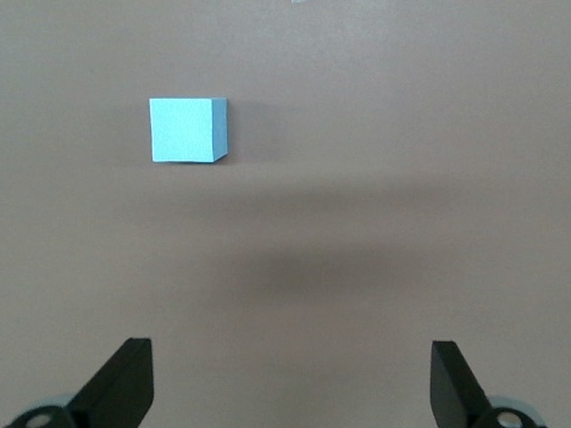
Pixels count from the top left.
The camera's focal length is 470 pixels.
Query: How far must you still advance to be level with the blue block near x=188, y=126 (cm)? Round it.
Result: 28 centimeters from the fingertips.
Query: Relative to where the hand is now, is the blue block near x=188, y=126 left or right?
Result: Should be left.
